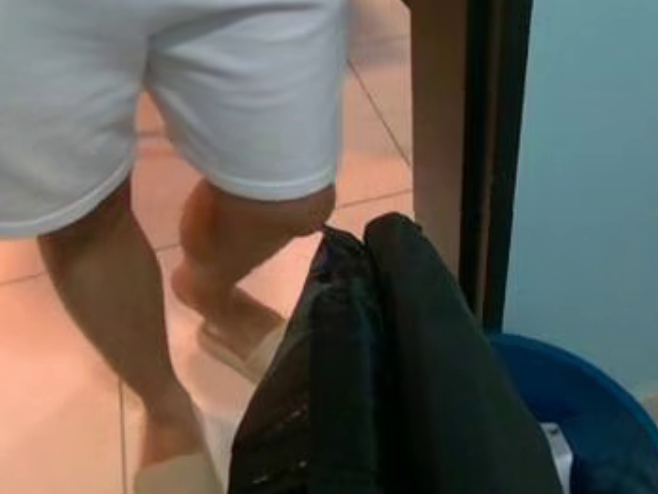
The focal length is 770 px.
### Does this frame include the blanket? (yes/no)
no

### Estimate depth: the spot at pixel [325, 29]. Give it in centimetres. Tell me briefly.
Somewhere near 57.3 centimetres.

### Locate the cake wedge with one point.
I'd need a view that shows the cake wedge, and this one doesn't.

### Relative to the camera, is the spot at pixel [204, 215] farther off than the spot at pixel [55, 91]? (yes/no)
yes

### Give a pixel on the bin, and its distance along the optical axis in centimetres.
[609, 485], 76.4 centimetres

